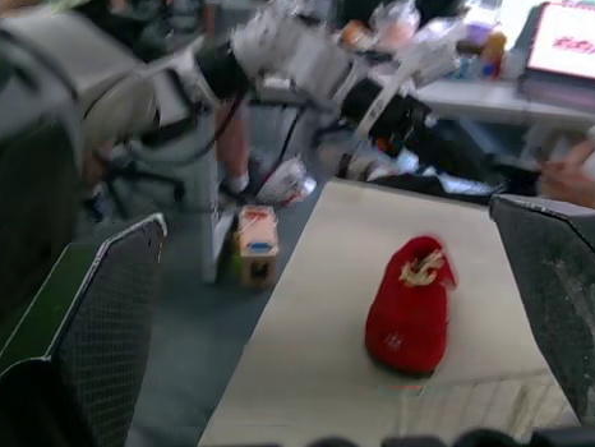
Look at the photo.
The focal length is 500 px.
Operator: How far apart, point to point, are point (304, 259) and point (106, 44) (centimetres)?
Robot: about 31.6 cm
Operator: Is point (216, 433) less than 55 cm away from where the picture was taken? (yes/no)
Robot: yes
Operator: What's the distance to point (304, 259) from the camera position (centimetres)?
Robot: about 57.7 cm
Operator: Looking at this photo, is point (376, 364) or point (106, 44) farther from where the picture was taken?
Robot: point (376, 364)
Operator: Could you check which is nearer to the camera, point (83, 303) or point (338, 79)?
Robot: point (83, 303)
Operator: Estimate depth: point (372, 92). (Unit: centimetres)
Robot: about 43.8 cm
